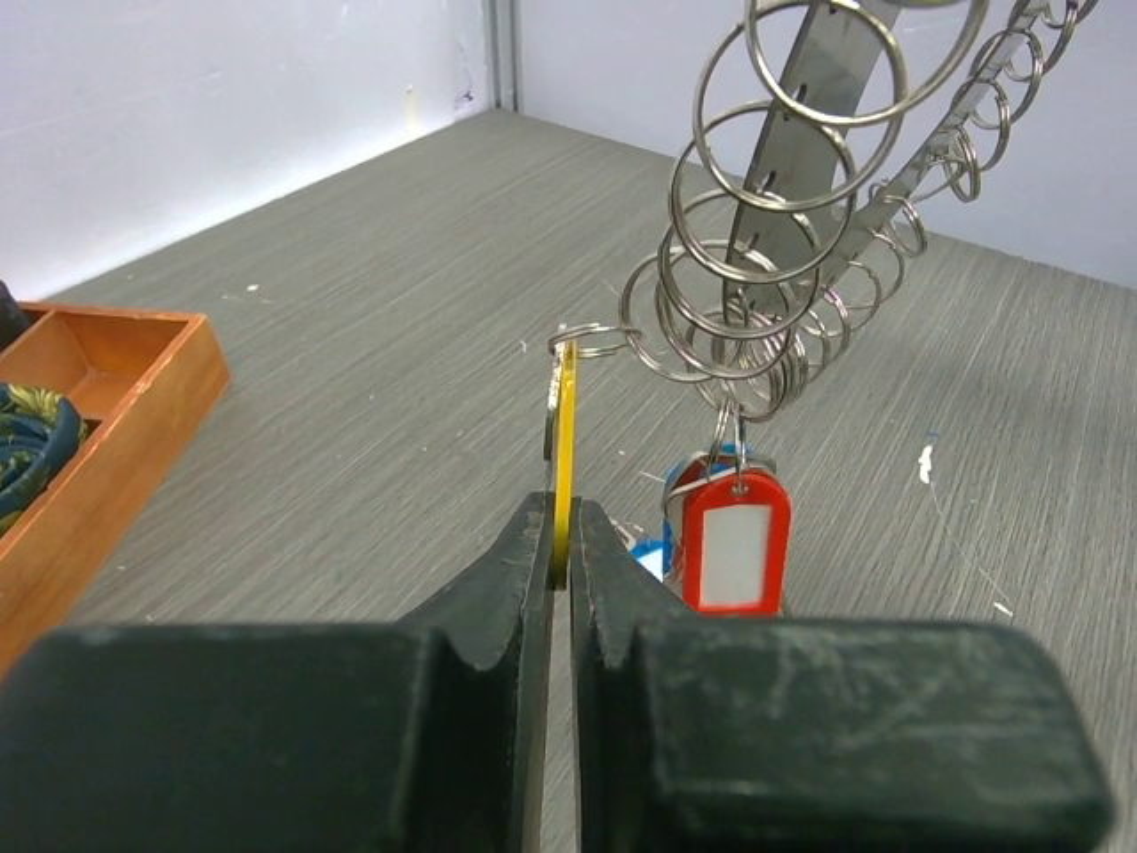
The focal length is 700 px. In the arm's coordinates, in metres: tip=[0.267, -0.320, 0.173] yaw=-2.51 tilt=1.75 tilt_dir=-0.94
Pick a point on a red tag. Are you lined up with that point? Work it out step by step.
Red tag: at (732, 553)
Where the gripper would land if lowered vertically: (566, 807)
Offset right in the image ≈ 0.037 m
Offset up in the image ≈ -0.006 m (measured parallel to the ground, though from here the point appears above the landing spot)
Image right, in the arm's axes = (cos(yaw), sin(yaw)) = (cos(-2.51), sin(-2.51)) = (-0.807, -0.590)
Image up, in the arm's axes = (-sin(yaw), cos(yaw)) = (0.590, -0.807)
Move = offset right · image right + offset up · image up = 0.037 · (-0.807, -0.590) + (-0.006) · (0.590, -0.807) = (-0.033, -0.017) m
New position = tip + move = (0.267, -0.320) + (-0.033, -0.017) = (0.234, -0.337) m
Length of the move = √((-0.033)² + (-0.017)²) = 0.037 m
Lined up (within 0.02 m)? 0.037 ≥ 0.02, so no
